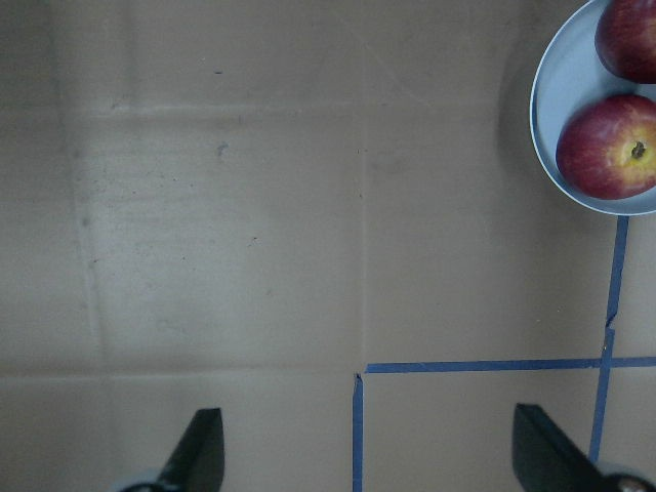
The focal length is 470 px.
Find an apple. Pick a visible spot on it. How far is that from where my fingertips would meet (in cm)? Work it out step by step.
Where the fingertips would meet: at (366, 420), depth: about 16.0 cm
Apple: at (607, 140), depth: about 34.2 cm
Ahead = object depth - fingertip depth = 34.2 - 16.0 = 18.2 cm
Right of the fingertips: about 18.7 cm
Down from the fingertips: about -13.4 cm
Distance = sqrt(ahead^2 + right^2 + down^2) = sqrt(18.2^2 + 18.7^2 + (-13.4)^2) = 29.3 cm
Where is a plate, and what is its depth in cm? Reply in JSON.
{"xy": [572, 79], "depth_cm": 38.9}
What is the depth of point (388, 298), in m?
0.434
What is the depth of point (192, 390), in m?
0.450
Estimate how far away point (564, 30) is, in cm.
37.0
